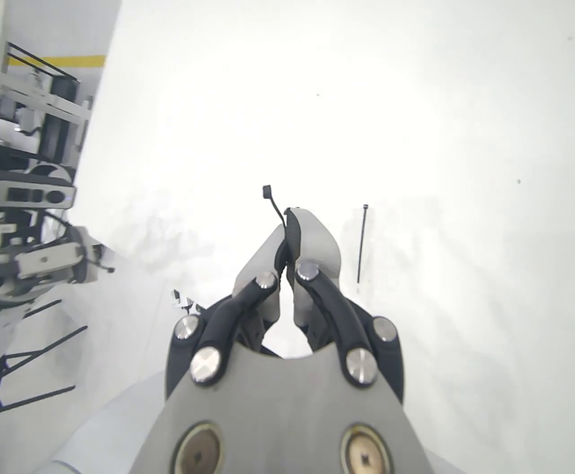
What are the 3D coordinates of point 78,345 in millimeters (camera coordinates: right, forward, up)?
(-1719, 1544, -950)

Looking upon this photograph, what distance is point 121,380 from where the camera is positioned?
1.33 m

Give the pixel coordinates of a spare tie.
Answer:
[362,245]

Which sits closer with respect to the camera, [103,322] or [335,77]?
[335,77]

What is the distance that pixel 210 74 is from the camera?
355mm

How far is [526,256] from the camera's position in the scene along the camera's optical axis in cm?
20.2

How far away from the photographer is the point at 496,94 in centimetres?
21.0

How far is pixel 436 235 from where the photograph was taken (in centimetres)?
22.5

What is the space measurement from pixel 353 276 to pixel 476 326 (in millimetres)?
132

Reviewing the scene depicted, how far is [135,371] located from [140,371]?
59mm

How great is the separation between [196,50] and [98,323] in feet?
6.45

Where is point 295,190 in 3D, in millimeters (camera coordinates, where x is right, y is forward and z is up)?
(-7, 284, 46)

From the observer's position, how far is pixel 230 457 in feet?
0.15

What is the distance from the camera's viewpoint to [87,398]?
58.79 inches

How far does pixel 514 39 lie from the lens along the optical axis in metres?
0.20

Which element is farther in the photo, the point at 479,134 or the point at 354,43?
the point at 354,43

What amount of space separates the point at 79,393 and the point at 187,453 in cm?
259.1

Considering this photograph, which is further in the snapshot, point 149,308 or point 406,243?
point 149,308
